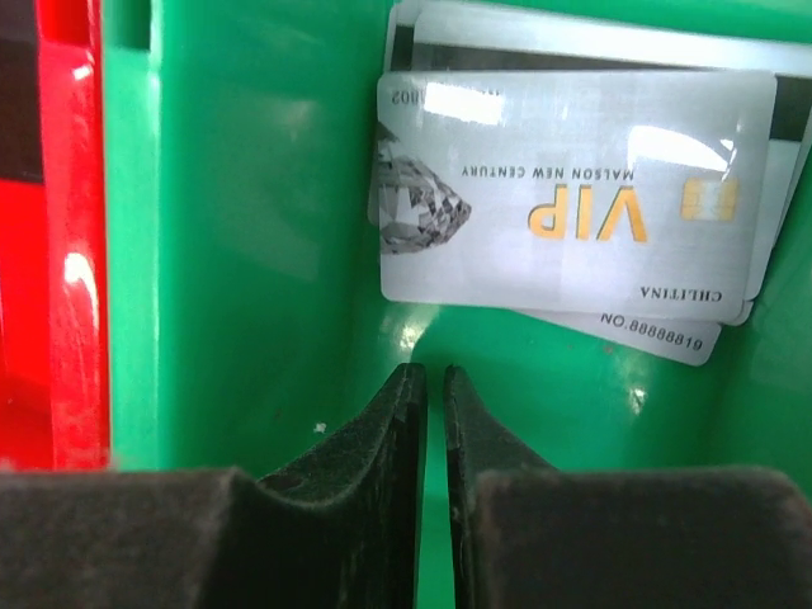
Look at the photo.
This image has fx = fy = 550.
* **farther from camera (the silver VIP card at (567, 180) vs the green bin):** the silver VIP card
* **line length the green bin at (261, 339) to the silver VIP card at (567, 180):** 8 centimetres
* **width (the silver VIP card at (567, 180)):** 5 centimetres
